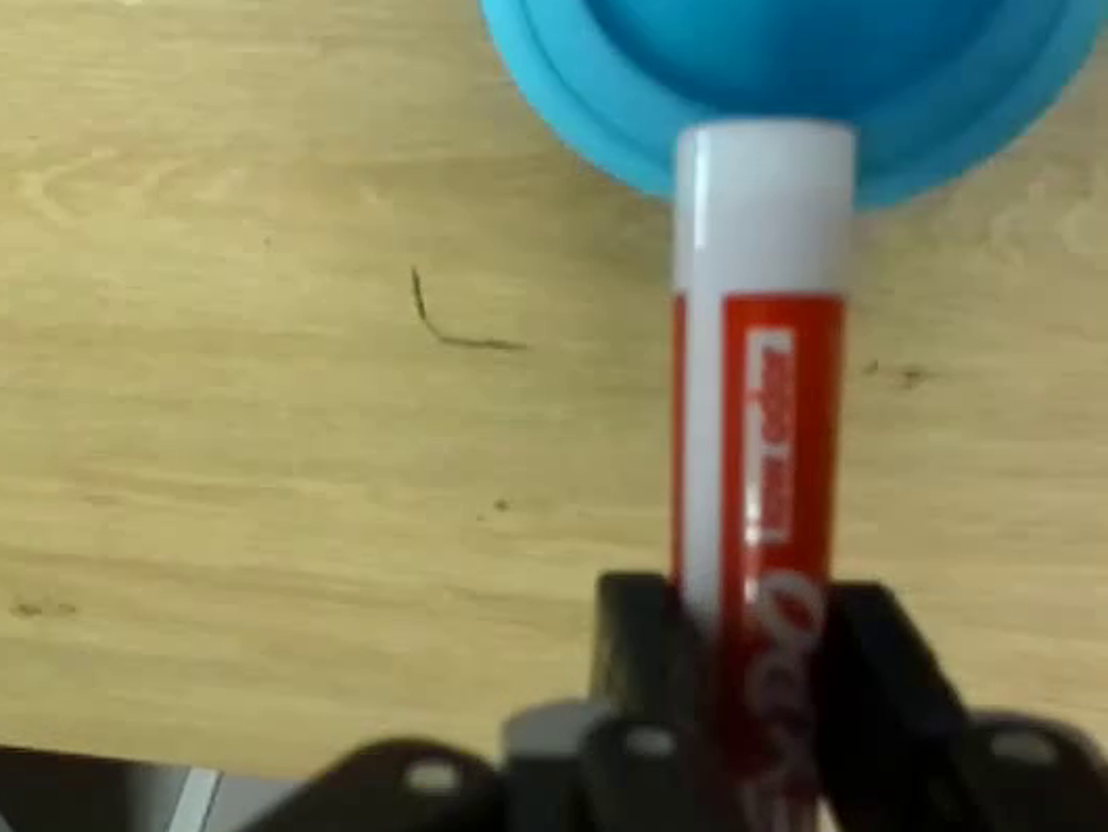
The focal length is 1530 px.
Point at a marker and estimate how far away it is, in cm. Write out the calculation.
Position in the image: (766, 168)
Endpoints: (673, 496), (832, 504)
Size in the image = √((832 − 673)² + (504 − 496)²) = 159 px
Real size ≈ 1.6 cm
Distance from the camera = focal length × real size / size in the image = 1530 × 1.6 / 159 = 15.4 cm
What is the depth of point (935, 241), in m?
0.36
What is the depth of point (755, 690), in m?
0.16
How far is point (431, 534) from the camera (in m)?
0.48
